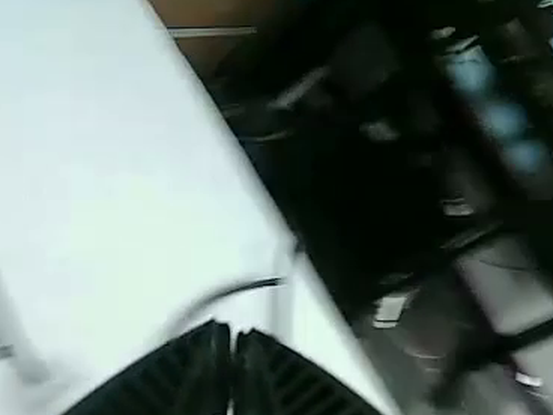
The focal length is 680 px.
Input: Quick one: depth of the spot at <89, 224>?
Output: 34.7 centimeters
Input: distance camera the spot at <120, 176>
Output: 38.2 centimeters
Input: Estimate how far the spot at <253, 313> lies from the spot at <407, 130> in the physical scene.
Output: 125.1 centimeters
Input: the spot at <250, 366> or the spot at <8, 376> nearer to camera
Output: The spot at <250, 366>
Input: What's the depth of the spot at <253, 313> in this frame?
Output: 39.8 centimeters
Input: Now find how far the spot at <250, 366> is from the spot at <89, 224>.
Output: 25.0 centimeters
Input: Taking depth into account, what's the distance between the spot at <8, 376> and the spot at <110, 241>?
Output: 9.4 centimeters
